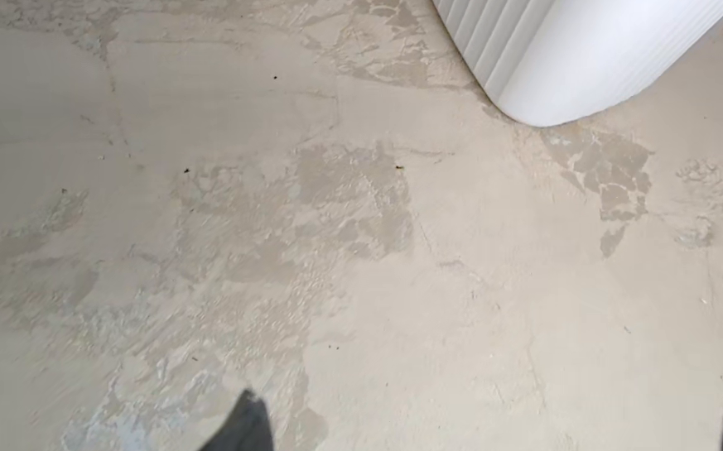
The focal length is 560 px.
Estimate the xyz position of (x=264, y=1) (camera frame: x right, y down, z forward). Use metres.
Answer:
(-0.073, -0.163, 0.437)

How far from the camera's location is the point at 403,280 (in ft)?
1.224

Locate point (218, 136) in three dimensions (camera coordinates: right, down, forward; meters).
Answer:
(-0.088, -0.057, 0.389)

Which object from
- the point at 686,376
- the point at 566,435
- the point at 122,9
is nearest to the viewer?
the point at 566,435

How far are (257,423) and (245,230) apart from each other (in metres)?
0.272

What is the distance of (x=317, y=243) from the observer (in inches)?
14.70

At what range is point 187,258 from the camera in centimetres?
35.9

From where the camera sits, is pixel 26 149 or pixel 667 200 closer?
pixel 26 149

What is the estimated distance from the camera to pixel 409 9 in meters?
0.461

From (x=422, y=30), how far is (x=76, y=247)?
0.273m

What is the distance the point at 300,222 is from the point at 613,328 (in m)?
0.224

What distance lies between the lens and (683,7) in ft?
0.962

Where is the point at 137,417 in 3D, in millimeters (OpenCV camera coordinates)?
(-102, 82, 329)

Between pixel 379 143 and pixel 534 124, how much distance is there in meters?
0.126

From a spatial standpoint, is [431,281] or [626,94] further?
[626,94]

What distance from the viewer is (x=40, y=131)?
0.374 m

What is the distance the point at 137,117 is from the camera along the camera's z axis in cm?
38.6

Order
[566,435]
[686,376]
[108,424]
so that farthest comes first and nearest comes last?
[686,376] → [566,435] → [108,424]

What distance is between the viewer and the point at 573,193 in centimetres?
41.9

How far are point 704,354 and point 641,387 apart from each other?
0.064 meters

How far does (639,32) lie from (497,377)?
223 millimetres

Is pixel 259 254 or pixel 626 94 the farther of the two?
pixel 626 94

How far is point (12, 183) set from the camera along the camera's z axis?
1.185 feet
